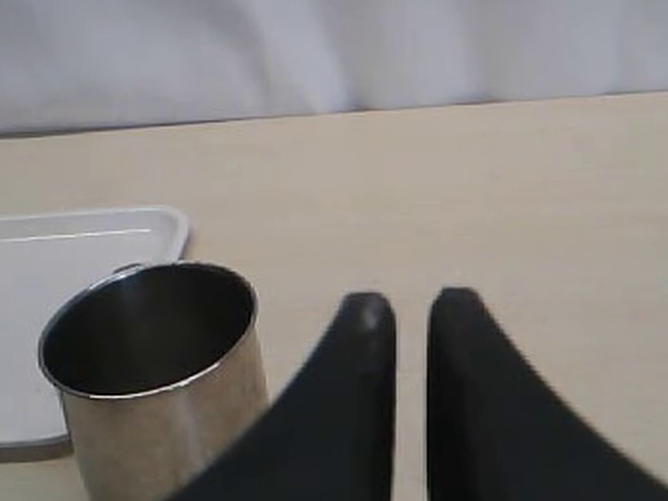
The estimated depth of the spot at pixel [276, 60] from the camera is 70 cm.
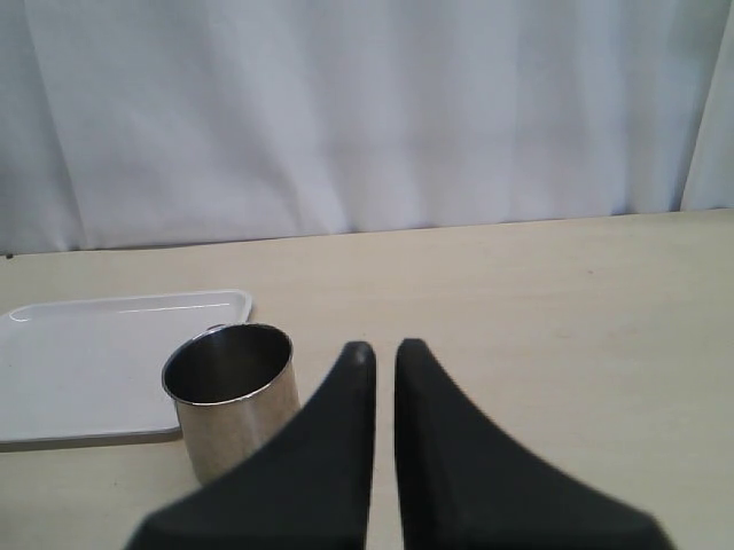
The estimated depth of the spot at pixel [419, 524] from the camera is 8 cm.
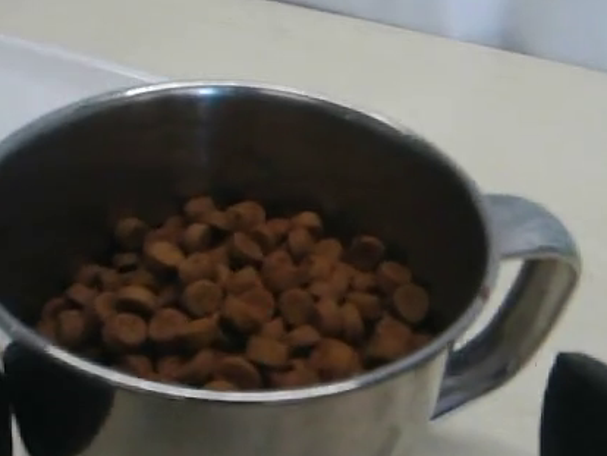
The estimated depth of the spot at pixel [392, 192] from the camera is 15 cm.
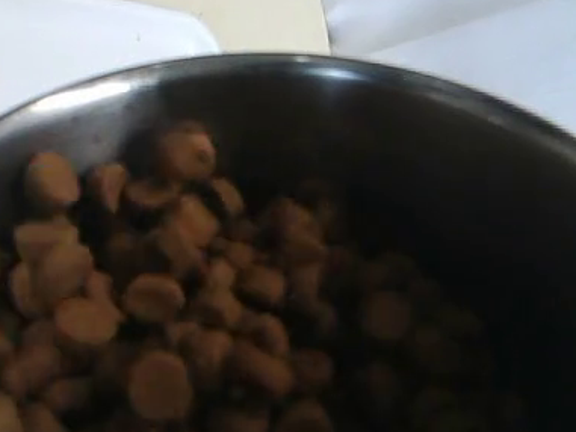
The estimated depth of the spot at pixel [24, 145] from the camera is 12 cm.
